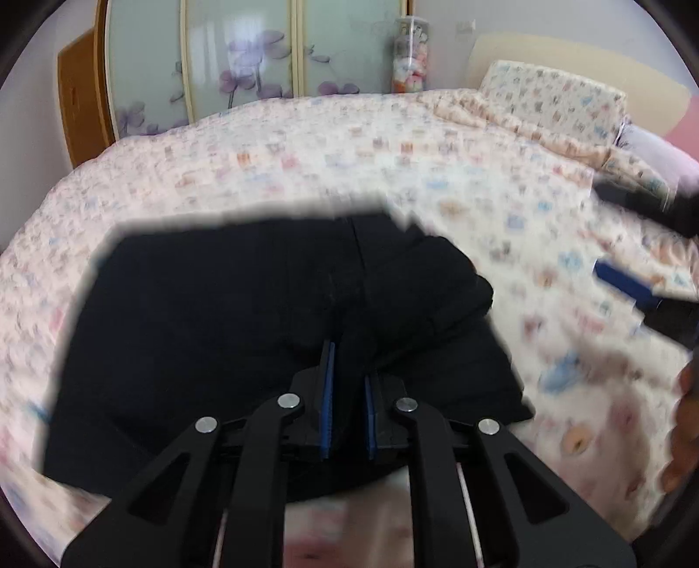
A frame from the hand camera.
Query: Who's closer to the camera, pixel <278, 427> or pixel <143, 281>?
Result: pixel <278, 427>
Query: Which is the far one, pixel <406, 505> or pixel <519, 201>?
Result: pixel <519, 201>
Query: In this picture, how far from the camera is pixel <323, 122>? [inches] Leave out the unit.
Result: 26
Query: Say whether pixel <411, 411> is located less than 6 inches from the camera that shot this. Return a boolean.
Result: True
